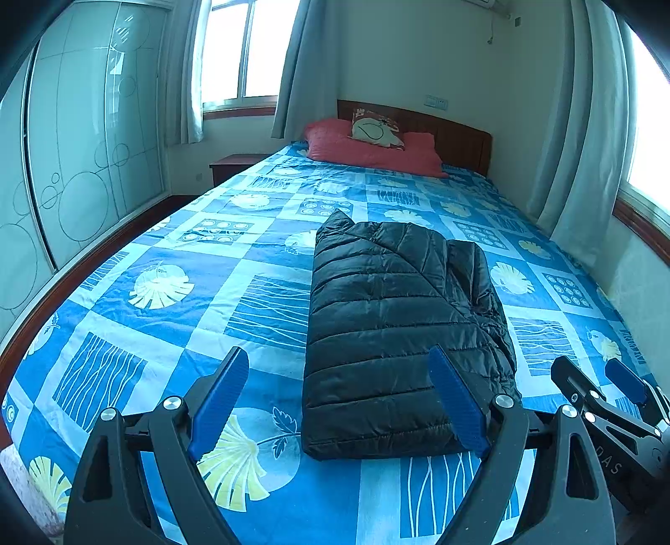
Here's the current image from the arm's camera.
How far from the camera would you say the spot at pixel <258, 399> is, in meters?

Around 0.263 m.

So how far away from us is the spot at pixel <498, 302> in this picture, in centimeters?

Around 32.4 cm.

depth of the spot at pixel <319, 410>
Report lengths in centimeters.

Around 20.9 cm.

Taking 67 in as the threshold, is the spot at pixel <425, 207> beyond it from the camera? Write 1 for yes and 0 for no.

0

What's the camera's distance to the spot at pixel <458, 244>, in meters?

Around 0.361 m.

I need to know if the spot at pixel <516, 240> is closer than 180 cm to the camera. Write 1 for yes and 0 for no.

1

